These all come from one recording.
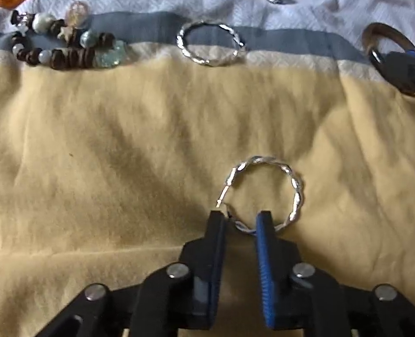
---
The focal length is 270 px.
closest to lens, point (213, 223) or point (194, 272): Point (194, 272).
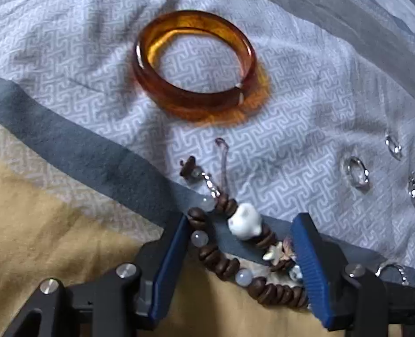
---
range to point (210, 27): 15.7 cm.
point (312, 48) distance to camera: 18.6 cm.
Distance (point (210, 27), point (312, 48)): 8.6 cm.
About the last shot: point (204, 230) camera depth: 11.4 cm.
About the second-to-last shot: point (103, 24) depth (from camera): 13.7 cm.
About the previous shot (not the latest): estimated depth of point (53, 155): 10.7 cm.
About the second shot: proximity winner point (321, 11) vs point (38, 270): Point (38, 270).
